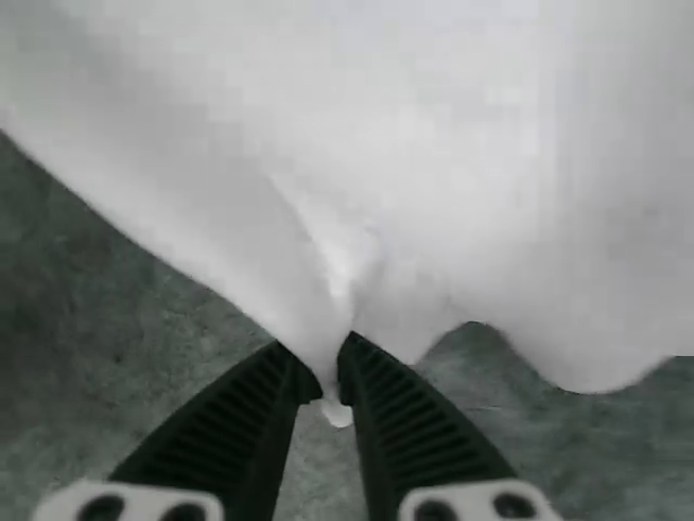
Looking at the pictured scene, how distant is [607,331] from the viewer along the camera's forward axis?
0.152 m

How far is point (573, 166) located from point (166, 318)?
0.439 feet

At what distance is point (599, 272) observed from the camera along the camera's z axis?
145 millimetres

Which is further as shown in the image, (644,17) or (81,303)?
(81,303)

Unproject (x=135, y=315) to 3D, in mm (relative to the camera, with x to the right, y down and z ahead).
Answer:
(-74, 18, 162)

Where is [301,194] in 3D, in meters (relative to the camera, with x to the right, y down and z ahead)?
(-0.015, -0.018, 0.134)

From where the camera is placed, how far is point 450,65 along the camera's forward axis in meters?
0.125

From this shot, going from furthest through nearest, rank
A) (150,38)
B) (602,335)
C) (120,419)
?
(120,419) > (602,335) > (150,38)

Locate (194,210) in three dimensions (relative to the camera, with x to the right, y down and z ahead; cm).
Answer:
(-4.4, -1.4, 13.3)

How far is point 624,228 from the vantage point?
0.142m

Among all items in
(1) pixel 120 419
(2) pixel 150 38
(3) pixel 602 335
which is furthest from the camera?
(1) pixel 120 419

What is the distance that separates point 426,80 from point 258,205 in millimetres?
55

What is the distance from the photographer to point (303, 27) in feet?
0.393

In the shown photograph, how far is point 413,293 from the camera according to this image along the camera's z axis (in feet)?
0.480

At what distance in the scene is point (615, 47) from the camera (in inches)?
4.93

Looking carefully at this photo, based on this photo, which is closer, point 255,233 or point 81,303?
point 255,233

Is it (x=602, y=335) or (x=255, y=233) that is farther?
(x=602, y=335)

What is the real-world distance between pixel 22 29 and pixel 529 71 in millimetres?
127

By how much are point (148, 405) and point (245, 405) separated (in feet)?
0.321

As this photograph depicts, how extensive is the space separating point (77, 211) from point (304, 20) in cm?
8.7

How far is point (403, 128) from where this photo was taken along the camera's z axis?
13.1 cm

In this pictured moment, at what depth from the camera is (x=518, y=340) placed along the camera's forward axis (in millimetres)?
158

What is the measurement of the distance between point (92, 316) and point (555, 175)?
0.151 metres
